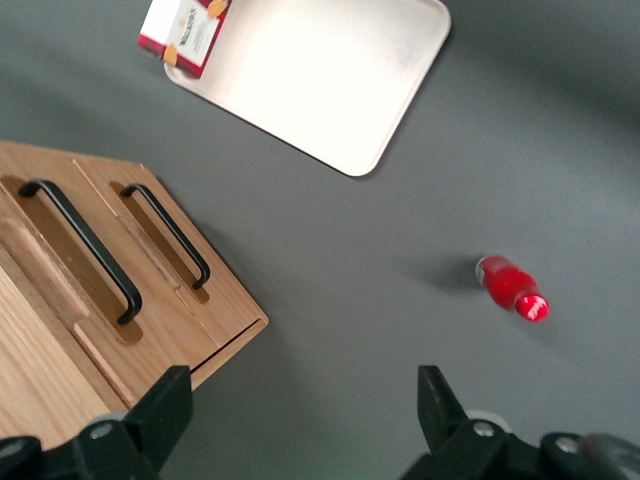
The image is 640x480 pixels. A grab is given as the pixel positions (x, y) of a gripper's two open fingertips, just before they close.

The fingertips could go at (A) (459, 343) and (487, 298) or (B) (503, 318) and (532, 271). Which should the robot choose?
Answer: B

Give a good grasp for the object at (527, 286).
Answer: [[504, 313], [541, 278]]

